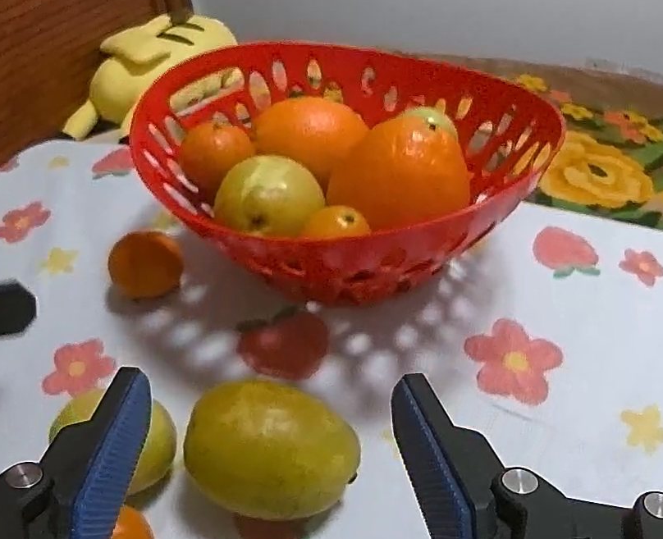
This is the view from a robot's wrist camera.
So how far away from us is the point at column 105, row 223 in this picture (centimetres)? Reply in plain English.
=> Looking through the camera, the point at column 105, row 223 is about 35.3 cm away.
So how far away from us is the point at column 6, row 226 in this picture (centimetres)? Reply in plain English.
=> Looking through the camera, the point at column 6, row 226 is about 35.5 cm away.
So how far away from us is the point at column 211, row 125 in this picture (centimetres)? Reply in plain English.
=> Looking through the camera, the point at column 211, row 125 is about 27.8 cm away.
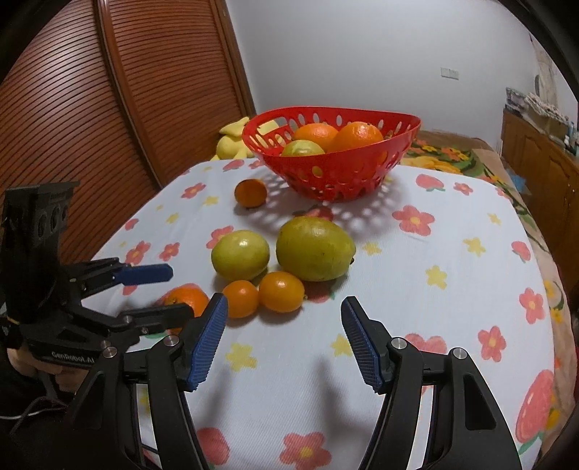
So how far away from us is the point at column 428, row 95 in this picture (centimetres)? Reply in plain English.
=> Looking through the camera, the point at column 428, row 95 is about 131.2 cm away.
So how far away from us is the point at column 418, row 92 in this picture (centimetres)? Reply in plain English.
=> Looking through the camera, the point at column 418, row 92 is about 133.8 cm away.
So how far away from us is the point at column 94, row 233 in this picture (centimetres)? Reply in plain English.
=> Looking through the camera, the point at column 94, row 233 is about 58.8 cm away.
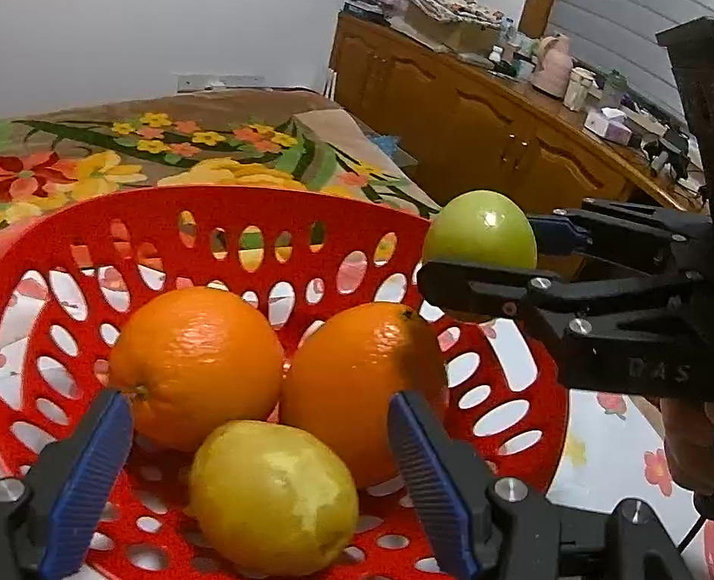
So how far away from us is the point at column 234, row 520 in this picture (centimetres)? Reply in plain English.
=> Looking through the camera, the point at column 234, row 520 is about 13.6 cm away.
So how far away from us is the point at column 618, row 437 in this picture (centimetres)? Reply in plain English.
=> Looking through the camera, the point at column 618, row 437 is about 31.6 cm away.
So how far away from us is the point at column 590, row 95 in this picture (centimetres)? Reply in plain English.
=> Looking through the camera, the point at column 590, row 95 is about 143.1 cm away.
